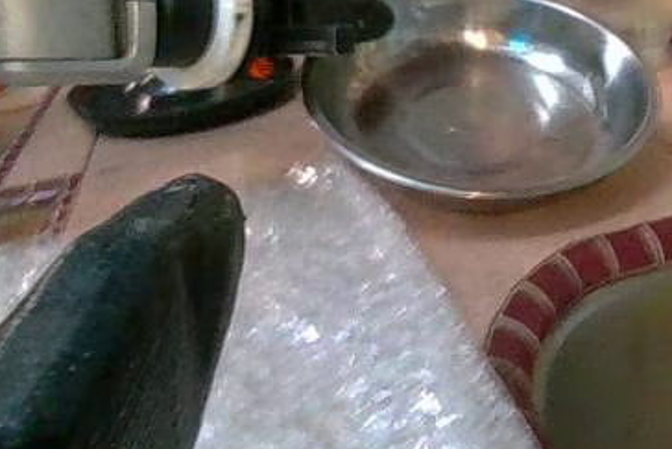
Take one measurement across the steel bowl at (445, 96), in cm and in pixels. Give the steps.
Physical size: about 15.7 cm
Endpoints: (303, 92), (657, 103)
Size in pixels = sqrt((657 - 303)^2 + (103 - 92)^2) = 354 px
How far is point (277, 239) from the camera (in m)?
0.28
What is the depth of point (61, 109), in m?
0.51
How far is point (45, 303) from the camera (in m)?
0.07
